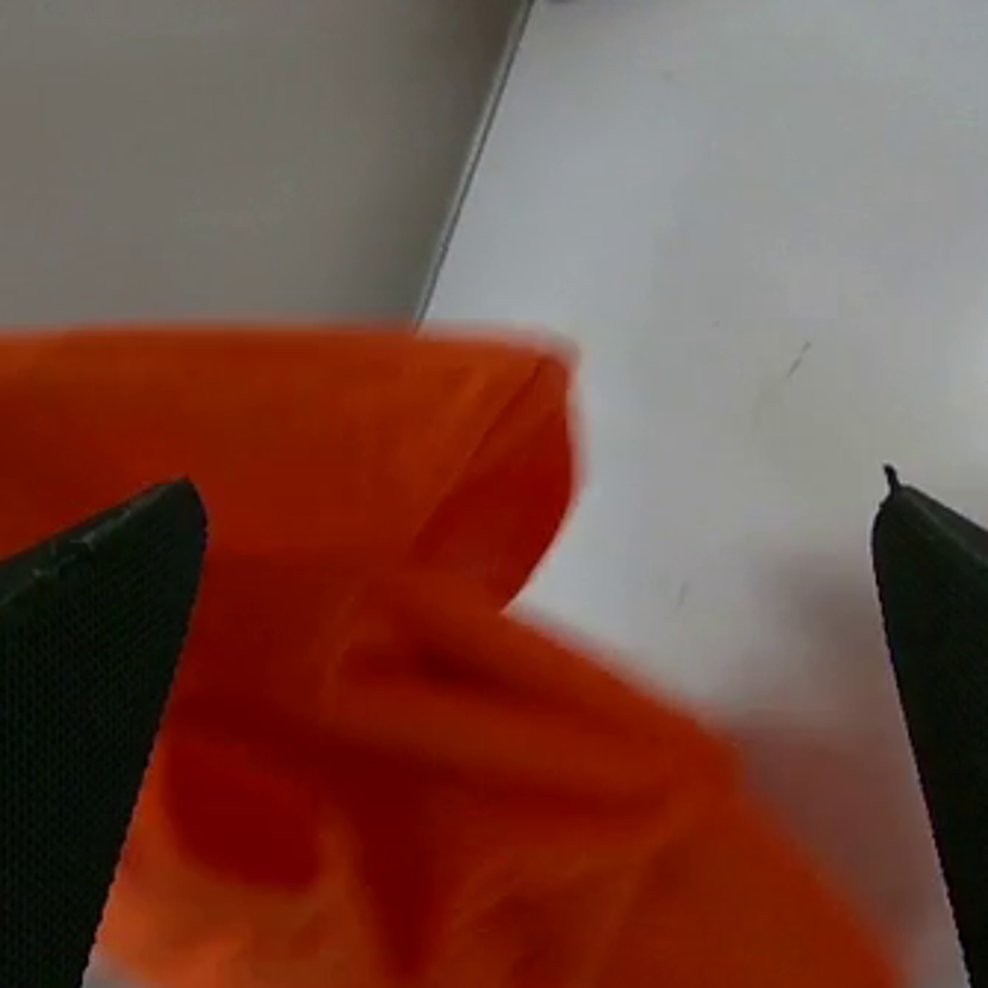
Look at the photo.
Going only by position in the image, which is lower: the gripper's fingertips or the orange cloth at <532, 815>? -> In the image, the orange cloth at <532, 815> appears lower than the gripper's fingertips.
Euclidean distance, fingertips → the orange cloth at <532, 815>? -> Straight-line range from the fingertips to the orange cloth at <532, 815>: 11.4 cm.
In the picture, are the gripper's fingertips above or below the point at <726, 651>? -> The gripper's fingertips appear above the point at <726, 651> in the picture.
